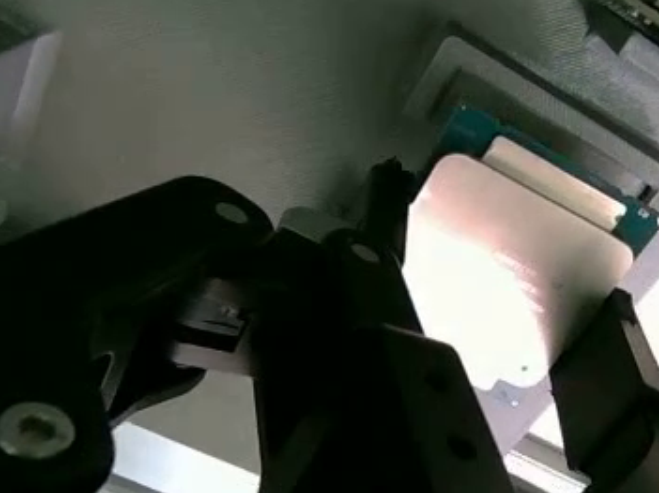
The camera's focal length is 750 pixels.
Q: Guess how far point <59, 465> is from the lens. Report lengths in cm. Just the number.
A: 6.6
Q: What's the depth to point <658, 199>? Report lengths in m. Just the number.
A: 0.148
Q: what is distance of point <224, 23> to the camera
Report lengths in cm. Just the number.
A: 15.6
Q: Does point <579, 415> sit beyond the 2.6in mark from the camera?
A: Yes.
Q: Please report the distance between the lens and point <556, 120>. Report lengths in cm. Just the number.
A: 14.3
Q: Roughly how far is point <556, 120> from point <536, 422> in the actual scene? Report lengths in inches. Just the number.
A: 3.7
